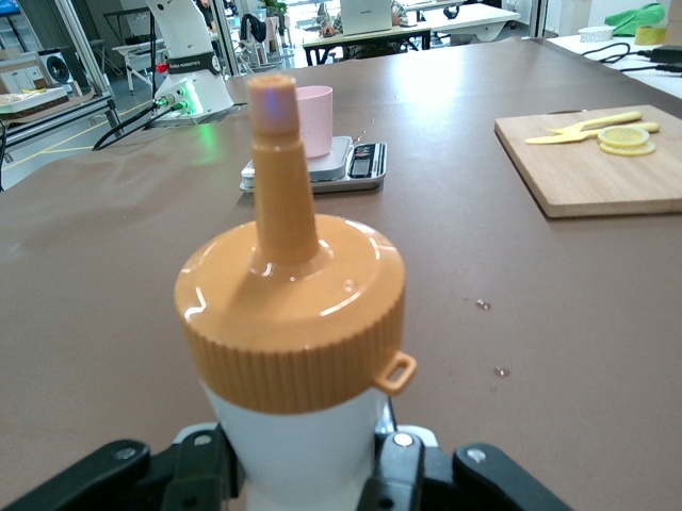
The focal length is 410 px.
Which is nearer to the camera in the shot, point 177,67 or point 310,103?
point 310,103

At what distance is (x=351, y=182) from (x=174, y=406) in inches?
13.72

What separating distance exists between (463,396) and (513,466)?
168 mm

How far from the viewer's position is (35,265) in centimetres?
49.7

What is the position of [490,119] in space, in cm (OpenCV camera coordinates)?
(26.7, -25.0, 74.5)

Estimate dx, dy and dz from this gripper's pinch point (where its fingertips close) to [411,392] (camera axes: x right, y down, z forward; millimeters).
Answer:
(56, 30, 108)

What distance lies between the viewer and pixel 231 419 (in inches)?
3.96

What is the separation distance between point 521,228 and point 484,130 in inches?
13.27

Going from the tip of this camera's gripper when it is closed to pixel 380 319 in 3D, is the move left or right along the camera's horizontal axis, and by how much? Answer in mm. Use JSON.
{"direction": "right", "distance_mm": 19}

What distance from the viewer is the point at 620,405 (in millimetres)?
244

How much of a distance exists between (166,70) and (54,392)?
96.3 cm

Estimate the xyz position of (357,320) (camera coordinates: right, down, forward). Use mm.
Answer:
(3, 13, 86)

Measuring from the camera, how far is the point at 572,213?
42.3 cm

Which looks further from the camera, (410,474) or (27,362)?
(27,362)

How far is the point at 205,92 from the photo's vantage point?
1061mm

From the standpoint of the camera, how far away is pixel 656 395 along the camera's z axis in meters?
0.25

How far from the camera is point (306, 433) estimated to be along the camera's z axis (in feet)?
0.32

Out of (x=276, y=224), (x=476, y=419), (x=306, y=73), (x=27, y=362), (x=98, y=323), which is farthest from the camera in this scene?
(x=306, y=73)

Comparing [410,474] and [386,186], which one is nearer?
[410,474]

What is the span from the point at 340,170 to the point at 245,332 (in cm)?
48.0

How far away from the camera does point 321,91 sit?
56.8 centimetres

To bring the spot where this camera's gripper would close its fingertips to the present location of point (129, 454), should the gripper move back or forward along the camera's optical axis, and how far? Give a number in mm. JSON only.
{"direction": "back", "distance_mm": 56}

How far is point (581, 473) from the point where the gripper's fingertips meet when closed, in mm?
154

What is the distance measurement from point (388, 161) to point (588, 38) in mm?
1118

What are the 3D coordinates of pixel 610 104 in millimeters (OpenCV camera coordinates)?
(475, -272, 728)

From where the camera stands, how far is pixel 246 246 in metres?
0.10

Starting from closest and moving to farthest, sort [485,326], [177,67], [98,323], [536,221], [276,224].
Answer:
1. [276,224]
2. [485,326]
3. [98,323]
4. [536,221]
5. [177,67]
